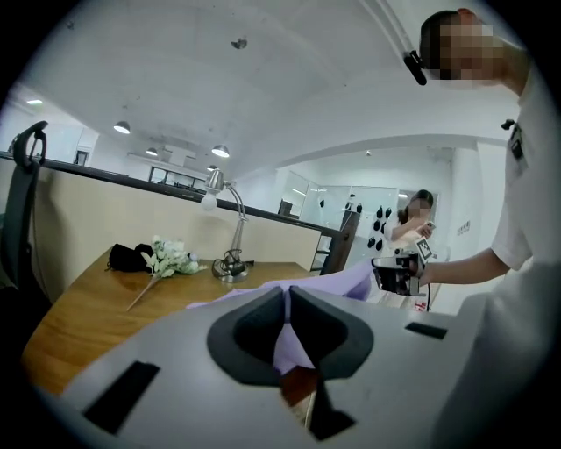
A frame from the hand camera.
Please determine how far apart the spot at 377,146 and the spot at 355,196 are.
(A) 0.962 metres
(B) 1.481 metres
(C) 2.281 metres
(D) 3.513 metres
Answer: C
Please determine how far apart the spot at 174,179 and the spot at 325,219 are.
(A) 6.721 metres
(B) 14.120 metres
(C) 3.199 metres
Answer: A
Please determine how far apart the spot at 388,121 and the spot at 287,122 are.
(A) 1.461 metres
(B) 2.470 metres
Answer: B
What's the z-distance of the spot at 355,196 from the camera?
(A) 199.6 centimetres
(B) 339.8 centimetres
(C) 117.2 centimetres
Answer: B
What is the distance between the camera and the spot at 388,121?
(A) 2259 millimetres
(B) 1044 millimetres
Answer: B
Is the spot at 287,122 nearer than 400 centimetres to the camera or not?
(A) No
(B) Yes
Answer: B
